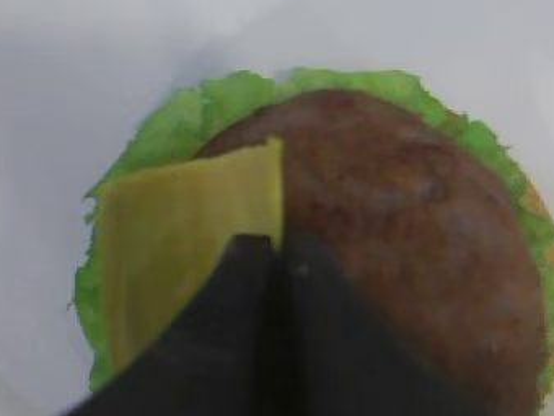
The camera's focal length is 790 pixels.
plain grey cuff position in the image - Not in frame.
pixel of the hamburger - (406, 224)
